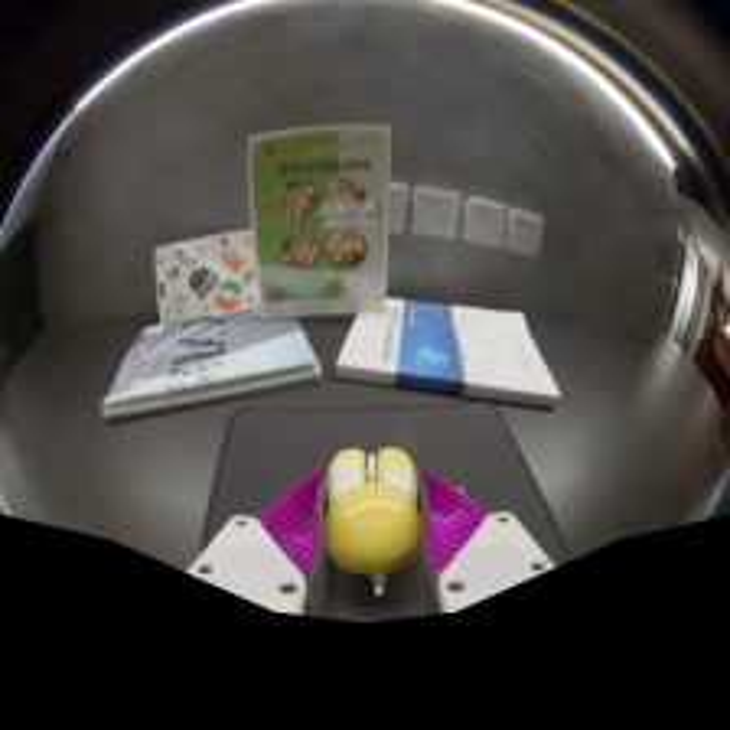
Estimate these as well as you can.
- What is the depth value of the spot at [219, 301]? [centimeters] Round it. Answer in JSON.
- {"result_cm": 47}
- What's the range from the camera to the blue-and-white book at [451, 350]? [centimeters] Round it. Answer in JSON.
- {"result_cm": 38}
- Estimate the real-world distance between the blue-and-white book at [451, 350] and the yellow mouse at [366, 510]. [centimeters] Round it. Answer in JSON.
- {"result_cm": 31}
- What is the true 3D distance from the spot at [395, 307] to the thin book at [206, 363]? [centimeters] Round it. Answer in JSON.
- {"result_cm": 32}
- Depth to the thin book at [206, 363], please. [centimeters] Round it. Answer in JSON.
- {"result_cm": 34}
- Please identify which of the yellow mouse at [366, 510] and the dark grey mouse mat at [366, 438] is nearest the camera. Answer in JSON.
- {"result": "yellow mouse"}
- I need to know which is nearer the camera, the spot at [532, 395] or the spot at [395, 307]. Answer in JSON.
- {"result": "spot at [532, 395]"}
